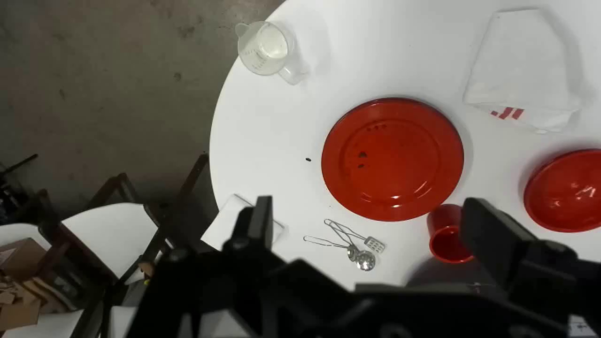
Prompt: In the actual world, the spot at (535,185) is how far from the spot at (477,131)?
Response: 13 cm

Prompt: Between the spot at (34,291) and the spot at (81,190), how far is it?
Response: 64 cm

Prompt: How far back from the lens is the spot at (477,131)?
Response: 63 cm

Prompt: Looking at this photo, what's the depth of the spot at (34,291)?
Response: 141 cm

Prompt: Is the spot at (421,250) at a shallower depth than the spot at (32,143)?
Response: yes

Prompt: What depth does the camera see the spot at (535,185) at?
Response: 60 cm

Prompt: What is the direct line distance between the spot at (38,136) and the spot at (32,143)?
Response: 7 cm

Prompt: I'd like the distance from the camera to the spot at (38,136).
Response: 178 cm

